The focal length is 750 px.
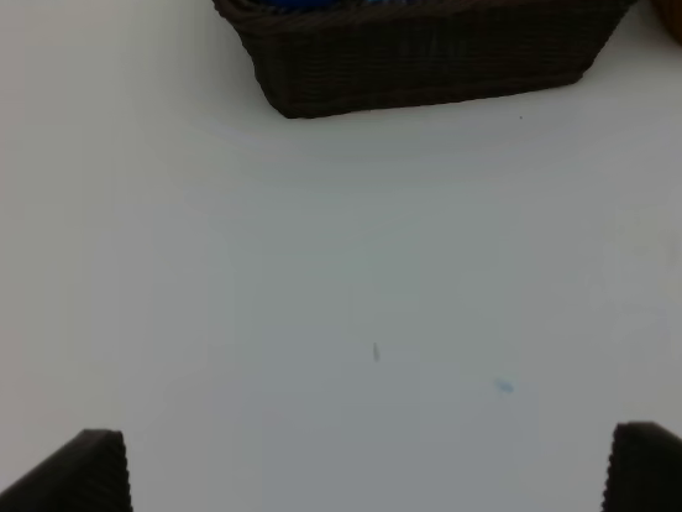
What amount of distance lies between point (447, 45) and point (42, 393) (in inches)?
12.18

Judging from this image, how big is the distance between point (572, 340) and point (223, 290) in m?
0.194

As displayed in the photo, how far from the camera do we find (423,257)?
17.39 inches

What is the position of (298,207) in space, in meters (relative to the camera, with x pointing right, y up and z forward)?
(-0.027, 0.030, 0.467)

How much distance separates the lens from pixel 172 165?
1.603 feet

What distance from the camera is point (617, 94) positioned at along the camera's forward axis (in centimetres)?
53.8

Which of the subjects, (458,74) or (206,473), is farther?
(458,74)

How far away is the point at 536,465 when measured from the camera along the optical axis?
0.360 m

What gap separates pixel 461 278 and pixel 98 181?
23.6 centimetres

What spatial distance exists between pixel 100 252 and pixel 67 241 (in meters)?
0.022

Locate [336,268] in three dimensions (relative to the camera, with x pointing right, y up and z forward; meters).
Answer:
(-0.003, -0.008, 0.436)

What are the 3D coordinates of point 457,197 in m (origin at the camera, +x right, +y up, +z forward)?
(0.073, 0.037, 0.473)

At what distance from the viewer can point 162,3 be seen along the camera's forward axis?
1.971ft

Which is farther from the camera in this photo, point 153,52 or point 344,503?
point 153,52

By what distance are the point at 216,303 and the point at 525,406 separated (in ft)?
0.571

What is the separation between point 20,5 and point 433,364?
440mm

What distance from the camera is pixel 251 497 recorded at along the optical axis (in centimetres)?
34.9

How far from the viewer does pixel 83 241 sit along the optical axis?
447mm

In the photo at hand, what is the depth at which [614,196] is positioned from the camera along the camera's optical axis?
47.4 cm

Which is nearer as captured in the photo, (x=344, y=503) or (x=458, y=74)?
(x=344, y=503)

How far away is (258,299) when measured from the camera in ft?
1.382
